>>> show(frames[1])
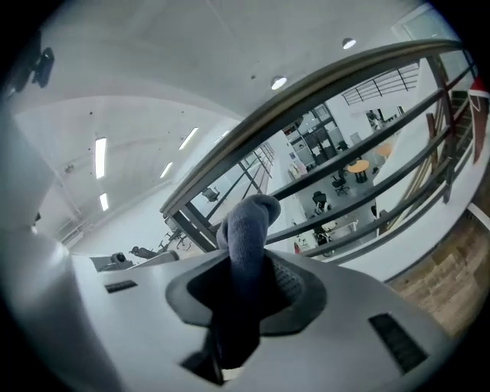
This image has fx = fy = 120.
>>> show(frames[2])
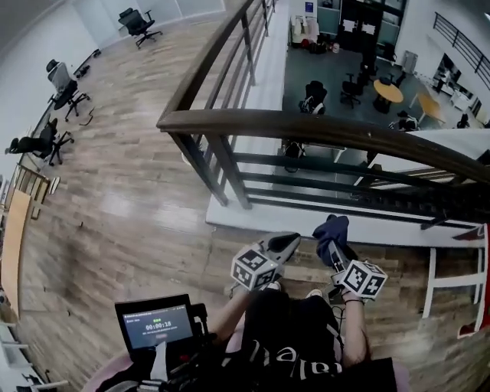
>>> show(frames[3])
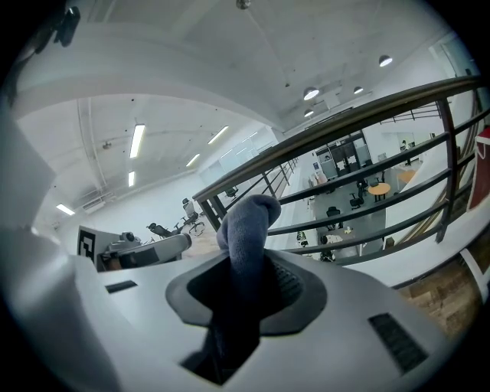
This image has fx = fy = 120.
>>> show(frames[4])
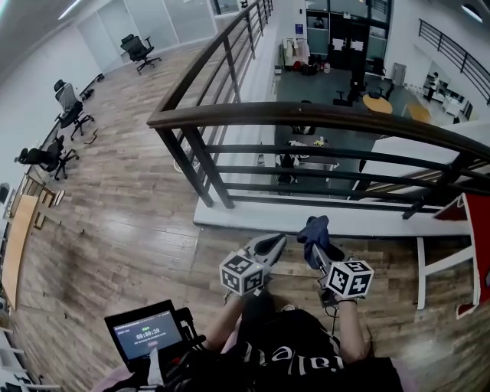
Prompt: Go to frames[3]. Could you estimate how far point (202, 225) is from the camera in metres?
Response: 4.53 m.

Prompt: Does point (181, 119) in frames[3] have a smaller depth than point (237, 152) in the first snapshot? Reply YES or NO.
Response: NO.

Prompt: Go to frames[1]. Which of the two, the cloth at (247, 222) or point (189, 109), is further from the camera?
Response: Point (189, 109).

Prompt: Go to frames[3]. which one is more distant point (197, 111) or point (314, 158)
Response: Point (314, 158).

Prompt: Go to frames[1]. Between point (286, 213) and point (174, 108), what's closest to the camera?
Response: Point (286, 213).

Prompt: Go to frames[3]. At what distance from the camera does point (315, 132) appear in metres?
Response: 0.39 m.

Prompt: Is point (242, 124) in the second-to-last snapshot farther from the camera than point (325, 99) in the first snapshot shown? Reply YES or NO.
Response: YES.

